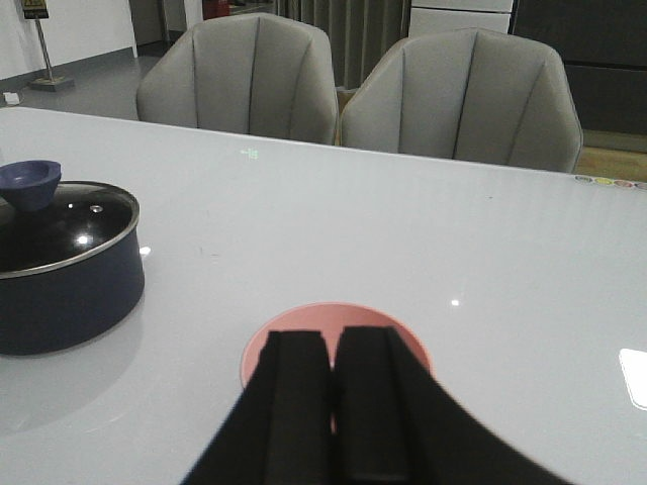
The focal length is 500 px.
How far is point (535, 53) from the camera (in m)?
1.016
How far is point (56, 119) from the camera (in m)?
0.991
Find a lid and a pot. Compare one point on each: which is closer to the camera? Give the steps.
Lid: pixel (88, 216), depth ≈ 44.9 cm
Pot: pixel (71, 262), depth ≈ 39.7 cm
Comparison: 39.7 < 44.9
Answer: pot
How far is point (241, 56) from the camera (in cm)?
119.6
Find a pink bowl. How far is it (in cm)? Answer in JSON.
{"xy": [329, 317], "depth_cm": 40.6}
